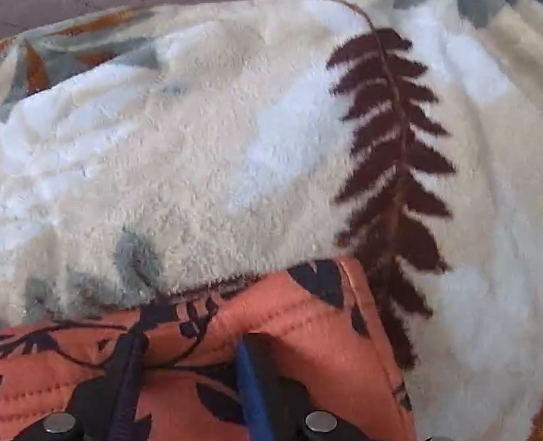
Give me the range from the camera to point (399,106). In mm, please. ~174 millimeters
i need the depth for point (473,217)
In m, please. ~0.154 meters
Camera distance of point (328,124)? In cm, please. ~16.2 centimeters
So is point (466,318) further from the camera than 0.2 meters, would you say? no
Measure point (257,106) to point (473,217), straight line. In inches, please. ~3.9 inches
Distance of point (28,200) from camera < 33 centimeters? yes
